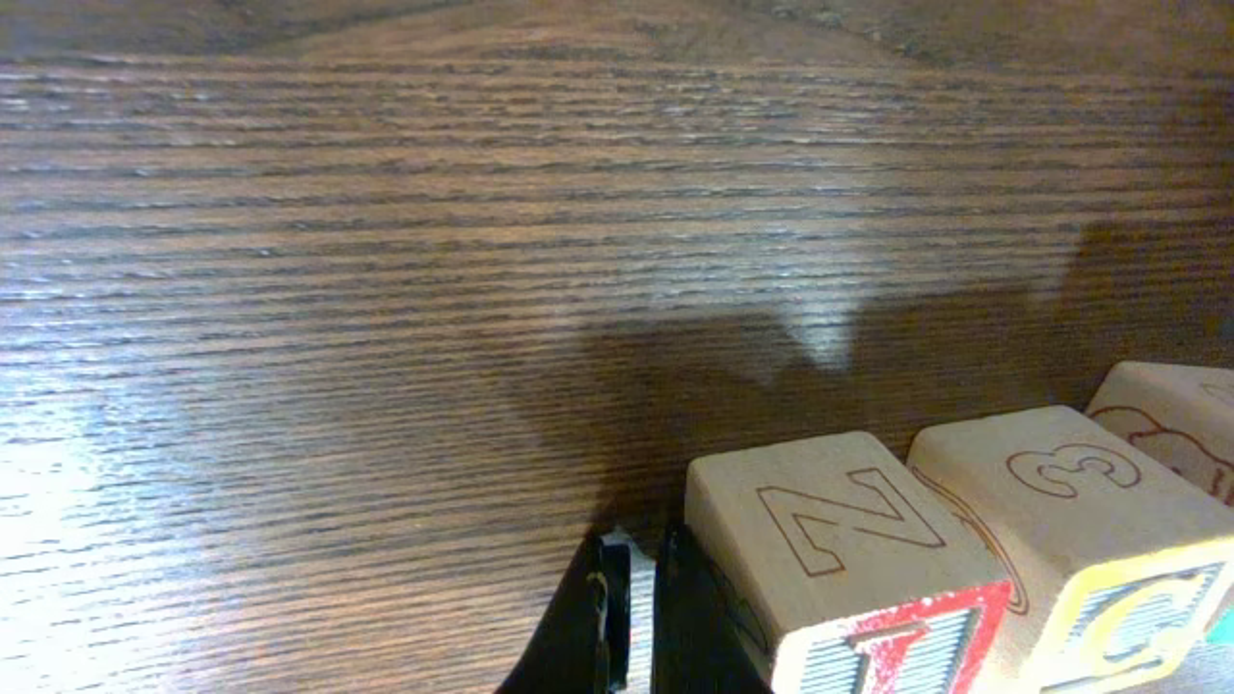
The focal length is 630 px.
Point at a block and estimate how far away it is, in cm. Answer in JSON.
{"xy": [872, 588], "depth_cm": 7.2}
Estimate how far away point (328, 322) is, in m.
0.071
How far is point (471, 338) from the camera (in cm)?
7.6
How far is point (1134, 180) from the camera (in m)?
0.087
